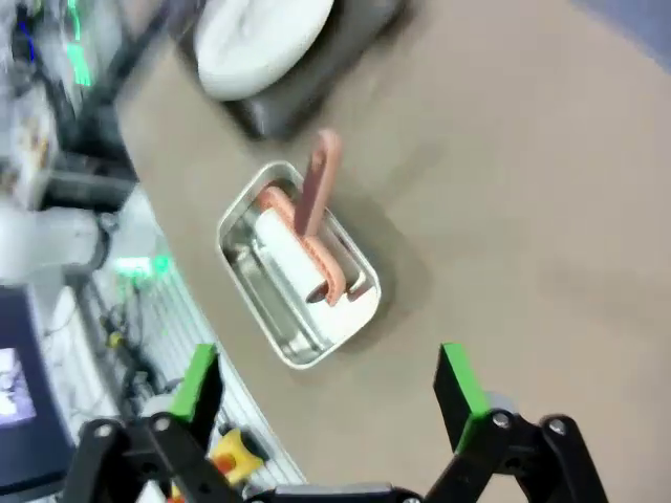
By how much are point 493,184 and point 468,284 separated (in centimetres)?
9.2

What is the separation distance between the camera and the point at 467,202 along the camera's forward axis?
33.0 cm

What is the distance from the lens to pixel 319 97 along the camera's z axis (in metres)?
0.414

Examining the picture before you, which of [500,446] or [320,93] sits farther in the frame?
[320,93]

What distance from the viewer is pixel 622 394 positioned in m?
0.250

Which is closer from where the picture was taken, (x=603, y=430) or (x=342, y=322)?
(x=603, y=430)

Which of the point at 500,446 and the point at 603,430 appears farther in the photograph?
the point at 603,430

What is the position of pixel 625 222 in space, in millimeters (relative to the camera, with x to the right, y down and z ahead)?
(246, -29, 257)

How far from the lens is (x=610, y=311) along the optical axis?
10.32 inches

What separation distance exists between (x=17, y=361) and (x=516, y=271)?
1.124 metres

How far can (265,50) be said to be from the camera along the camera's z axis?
0.445 meters

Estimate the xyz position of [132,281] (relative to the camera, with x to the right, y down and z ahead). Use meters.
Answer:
(-0.440, 0.054, 0.743)

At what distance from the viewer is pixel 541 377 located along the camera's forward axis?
0.948ft

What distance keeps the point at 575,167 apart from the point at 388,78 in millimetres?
211

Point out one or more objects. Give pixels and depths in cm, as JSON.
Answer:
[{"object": "table", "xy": [524, 188], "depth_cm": 30.4}, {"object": "plate", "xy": [262, 42], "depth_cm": 45.2}, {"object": "pan", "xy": [269, 296], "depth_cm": 40.5}]

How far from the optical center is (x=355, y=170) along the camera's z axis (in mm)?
386

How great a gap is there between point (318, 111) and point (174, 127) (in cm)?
27.5

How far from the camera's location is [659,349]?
0.235 meters
